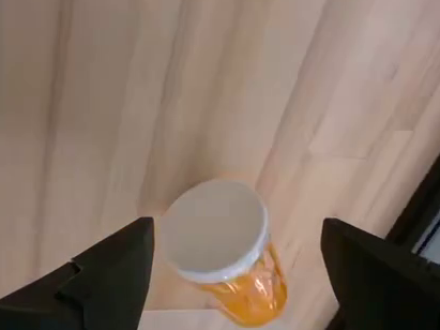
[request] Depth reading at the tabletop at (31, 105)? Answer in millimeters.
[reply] 107 millimetres
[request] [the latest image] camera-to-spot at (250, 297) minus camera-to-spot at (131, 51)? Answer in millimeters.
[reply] 23 millimetres
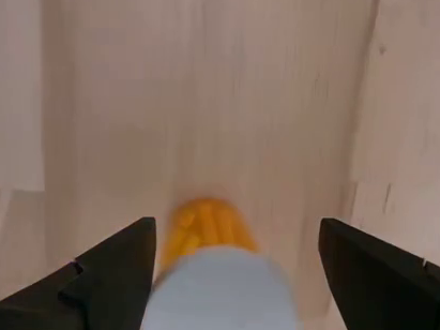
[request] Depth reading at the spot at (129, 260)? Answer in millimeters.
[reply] 78 millimetres
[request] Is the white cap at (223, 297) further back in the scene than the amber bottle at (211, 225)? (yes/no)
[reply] No
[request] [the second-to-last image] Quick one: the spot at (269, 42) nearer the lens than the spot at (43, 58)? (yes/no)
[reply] No
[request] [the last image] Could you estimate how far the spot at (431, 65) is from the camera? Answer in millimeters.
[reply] 151 millimetres
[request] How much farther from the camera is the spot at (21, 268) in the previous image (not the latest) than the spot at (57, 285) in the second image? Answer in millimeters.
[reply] 74 millimetres
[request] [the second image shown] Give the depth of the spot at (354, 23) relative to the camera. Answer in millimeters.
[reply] 144 millimetres
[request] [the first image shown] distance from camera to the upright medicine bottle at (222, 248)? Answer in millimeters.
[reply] 122 millimetres
